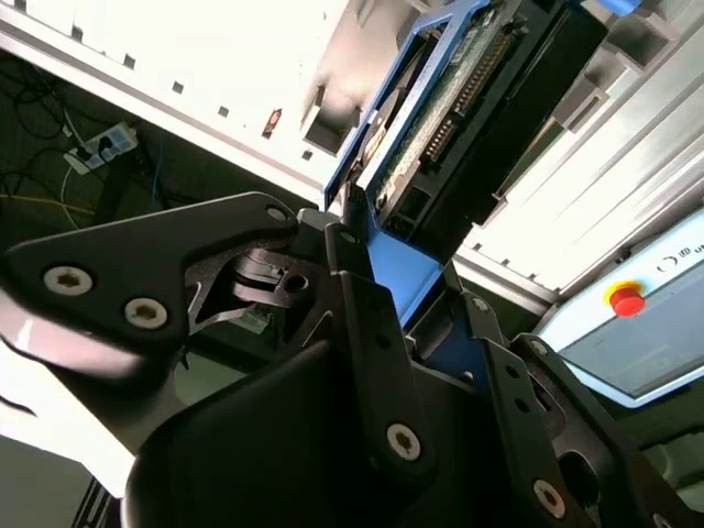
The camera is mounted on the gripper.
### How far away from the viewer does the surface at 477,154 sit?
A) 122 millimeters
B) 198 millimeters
A

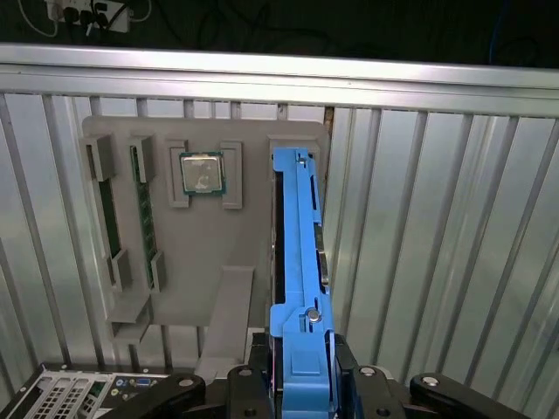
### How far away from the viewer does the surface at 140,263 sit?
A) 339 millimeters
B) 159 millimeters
A

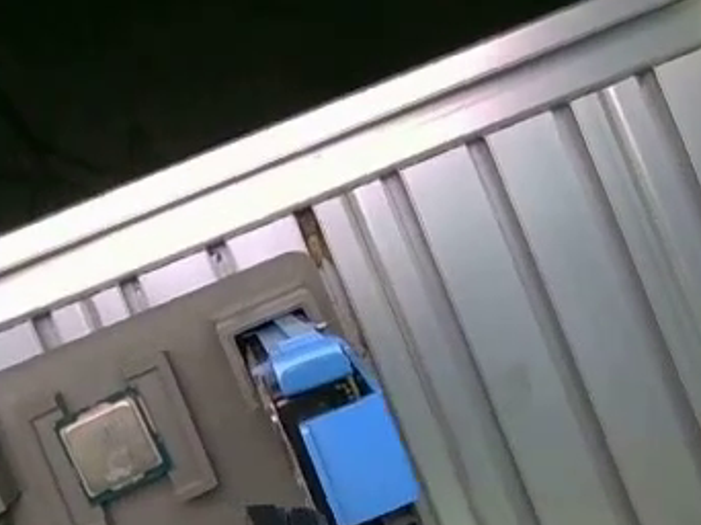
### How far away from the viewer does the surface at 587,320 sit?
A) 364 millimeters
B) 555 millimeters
A

